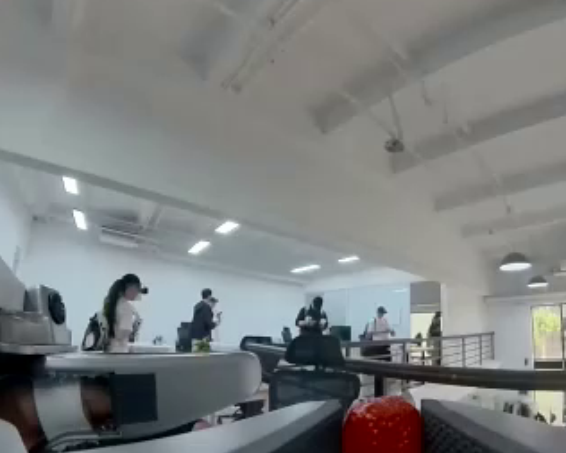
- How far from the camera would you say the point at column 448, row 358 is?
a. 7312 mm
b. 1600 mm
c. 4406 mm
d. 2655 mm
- c.
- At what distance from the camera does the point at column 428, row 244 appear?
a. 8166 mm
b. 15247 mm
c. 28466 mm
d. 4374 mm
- d.
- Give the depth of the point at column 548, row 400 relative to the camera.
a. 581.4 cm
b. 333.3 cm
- b.
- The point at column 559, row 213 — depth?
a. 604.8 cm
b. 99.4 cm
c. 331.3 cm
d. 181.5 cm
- c.
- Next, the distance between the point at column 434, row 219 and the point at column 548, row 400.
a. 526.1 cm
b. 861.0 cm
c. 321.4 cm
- a.
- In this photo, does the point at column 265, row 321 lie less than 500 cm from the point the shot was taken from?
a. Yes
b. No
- b.
